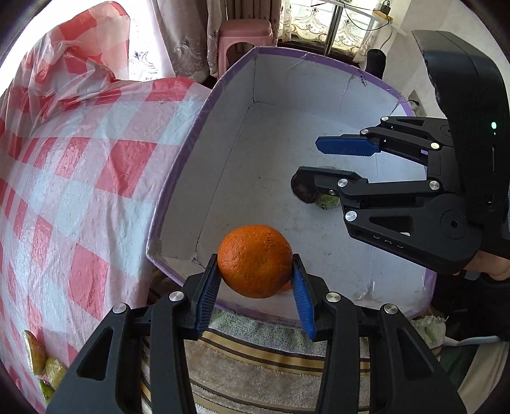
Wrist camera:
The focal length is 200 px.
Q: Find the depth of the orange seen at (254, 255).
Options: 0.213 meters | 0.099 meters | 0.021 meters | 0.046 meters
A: 0.099 meters
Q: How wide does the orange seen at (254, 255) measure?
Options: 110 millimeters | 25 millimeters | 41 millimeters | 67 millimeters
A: 41 millimeters
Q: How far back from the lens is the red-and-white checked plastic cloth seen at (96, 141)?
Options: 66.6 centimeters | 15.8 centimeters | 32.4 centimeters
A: 15.8 centimeters
